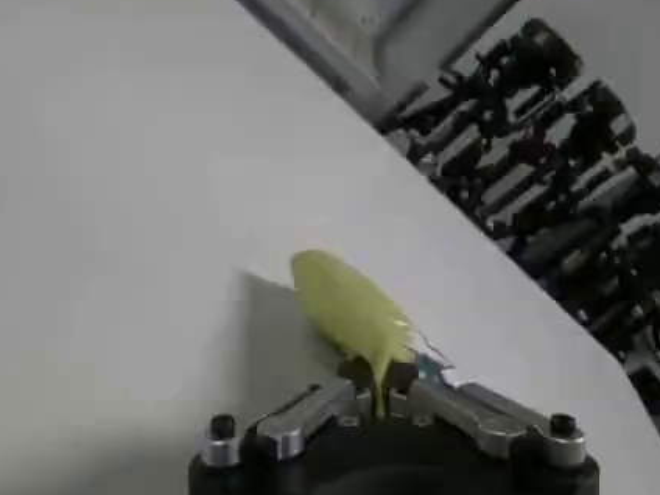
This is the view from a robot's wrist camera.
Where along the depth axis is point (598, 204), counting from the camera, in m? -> Roughly 1.450 meters.
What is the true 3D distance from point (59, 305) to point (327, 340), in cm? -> It comes to 14.0 centimeters.
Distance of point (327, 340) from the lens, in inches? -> Roughly 11.0 inches.
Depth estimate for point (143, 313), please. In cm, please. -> Close to 20.3 centimeters.
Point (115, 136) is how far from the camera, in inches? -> Maybe 10.1 inches.
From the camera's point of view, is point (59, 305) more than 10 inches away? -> no
